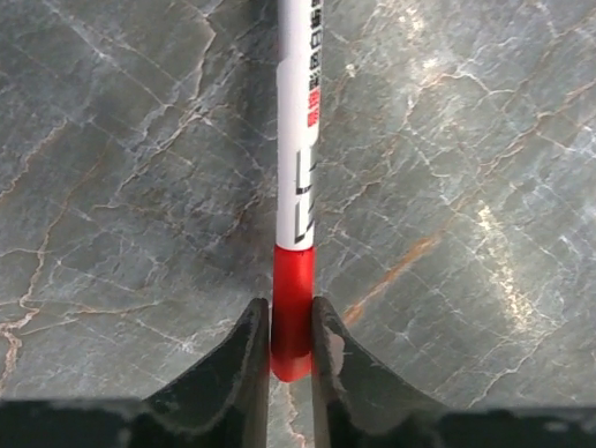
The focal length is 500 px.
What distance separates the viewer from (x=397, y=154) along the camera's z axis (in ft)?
0.486

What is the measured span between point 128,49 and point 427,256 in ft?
0.364

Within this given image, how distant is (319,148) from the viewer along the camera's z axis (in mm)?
141

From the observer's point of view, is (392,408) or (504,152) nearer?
(392,408)

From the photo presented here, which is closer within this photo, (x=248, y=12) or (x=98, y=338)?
(x=248, y=12)

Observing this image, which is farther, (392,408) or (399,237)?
(399,237)

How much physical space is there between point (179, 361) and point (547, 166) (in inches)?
5.43

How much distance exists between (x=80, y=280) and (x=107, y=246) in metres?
0.014

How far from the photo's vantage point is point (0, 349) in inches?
5.82

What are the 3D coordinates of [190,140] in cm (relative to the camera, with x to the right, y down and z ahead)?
(-2.8, -2.2, 13.2)

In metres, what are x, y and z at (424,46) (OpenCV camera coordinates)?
(0.034, -0.047, 0.135)

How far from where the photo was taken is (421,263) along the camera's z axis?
17.0cm

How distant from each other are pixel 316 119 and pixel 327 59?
21mm

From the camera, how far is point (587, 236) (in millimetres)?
182

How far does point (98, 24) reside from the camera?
0.115 metres

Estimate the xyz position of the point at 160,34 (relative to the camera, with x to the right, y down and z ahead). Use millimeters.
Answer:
(-32, -44, 119)

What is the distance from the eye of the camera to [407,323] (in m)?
0.182

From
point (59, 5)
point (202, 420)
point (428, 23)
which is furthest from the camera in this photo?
point (428, 23)

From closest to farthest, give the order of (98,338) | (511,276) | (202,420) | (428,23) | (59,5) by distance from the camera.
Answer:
(202,420)
(59,5)
(428,23)
(98,338)
(511,276)

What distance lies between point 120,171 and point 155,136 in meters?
0.013

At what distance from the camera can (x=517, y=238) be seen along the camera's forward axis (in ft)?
0.574

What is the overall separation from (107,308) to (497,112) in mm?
131

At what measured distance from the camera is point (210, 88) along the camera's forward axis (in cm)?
12.7
